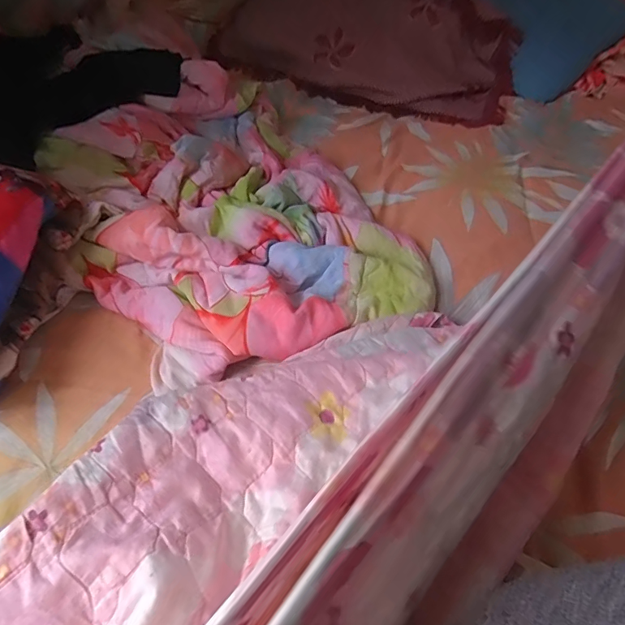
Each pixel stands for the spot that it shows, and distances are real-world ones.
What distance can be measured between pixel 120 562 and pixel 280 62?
40.05 inches

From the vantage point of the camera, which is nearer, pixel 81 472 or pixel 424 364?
pixel 81 472

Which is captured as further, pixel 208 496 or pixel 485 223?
pixel 485 223

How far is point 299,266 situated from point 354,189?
0.244m

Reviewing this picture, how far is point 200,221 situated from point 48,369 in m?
0.292

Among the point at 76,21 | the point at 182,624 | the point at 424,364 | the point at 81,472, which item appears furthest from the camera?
the point at 76,21

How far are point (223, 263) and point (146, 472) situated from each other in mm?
318

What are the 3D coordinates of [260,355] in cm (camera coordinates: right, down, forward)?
(-6.9, 5.6, 60.8)

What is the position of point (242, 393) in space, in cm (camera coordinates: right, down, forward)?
(-7.9, 9.1, 51.7)

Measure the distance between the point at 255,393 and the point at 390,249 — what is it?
349mm

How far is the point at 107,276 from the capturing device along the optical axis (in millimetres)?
670

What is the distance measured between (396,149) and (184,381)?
632mm

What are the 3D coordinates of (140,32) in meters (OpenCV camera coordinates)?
(-0.356, -0.581, 0.956)

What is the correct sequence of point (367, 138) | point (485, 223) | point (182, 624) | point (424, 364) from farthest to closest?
1. point (367, 138)
2. point (485, 223)
3. point (424, 364)
4. point (182, 624)

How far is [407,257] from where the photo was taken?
719mm

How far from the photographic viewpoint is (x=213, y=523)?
0.426m

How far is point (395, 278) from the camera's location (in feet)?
2.264

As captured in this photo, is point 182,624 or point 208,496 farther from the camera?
point 208,496

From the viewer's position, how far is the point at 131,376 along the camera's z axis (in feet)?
1.973

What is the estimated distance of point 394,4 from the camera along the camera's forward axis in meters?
1.032

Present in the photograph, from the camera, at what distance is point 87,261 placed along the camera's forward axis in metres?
0.665

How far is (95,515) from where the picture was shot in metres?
0.409

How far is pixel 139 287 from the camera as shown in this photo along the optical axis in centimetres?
65.1
